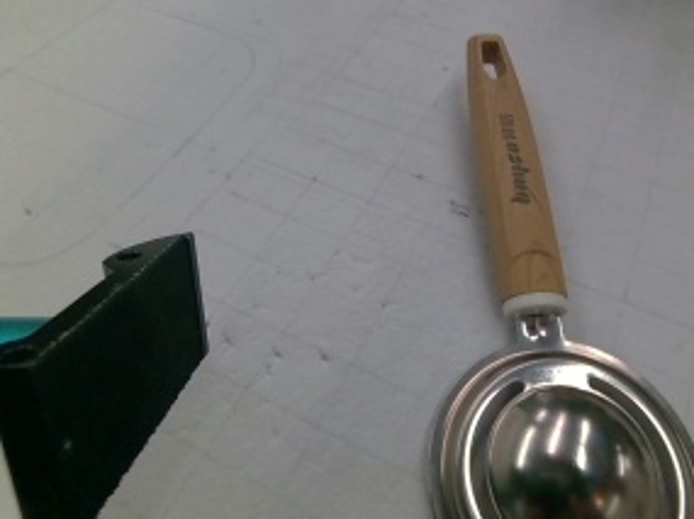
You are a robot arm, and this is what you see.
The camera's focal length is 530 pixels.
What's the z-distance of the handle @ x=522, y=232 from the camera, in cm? 16.7 cm
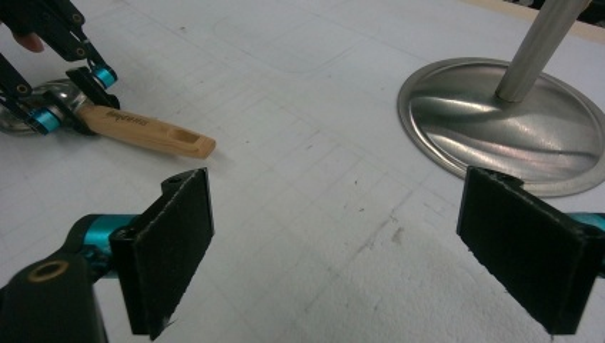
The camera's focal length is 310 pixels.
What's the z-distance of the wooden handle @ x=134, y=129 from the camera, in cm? 20.7 cm
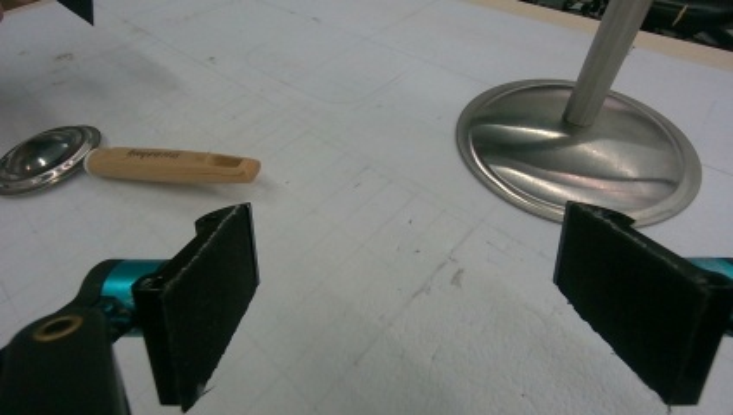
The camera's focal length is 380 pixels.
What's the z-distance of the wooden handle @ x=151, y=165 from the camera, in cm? 22.3 cm
